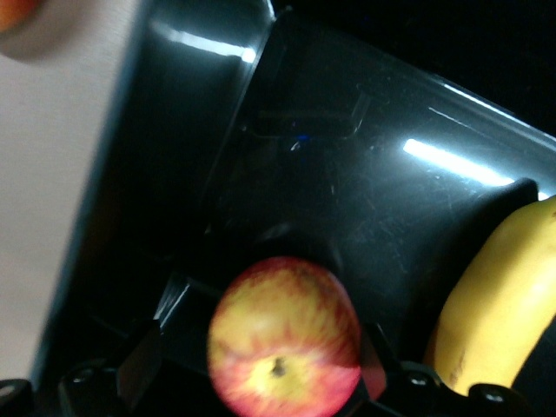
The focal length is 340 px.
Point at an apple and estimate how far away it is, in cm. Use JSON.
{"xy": [284, 340], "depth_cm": 13.2}
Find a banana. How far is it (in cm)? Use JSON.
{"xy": [499, 314], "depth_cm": 15.3}
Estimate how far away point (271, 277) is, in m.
0.147
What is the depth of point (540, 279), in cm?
14.8
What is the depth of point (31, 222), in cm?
20.8
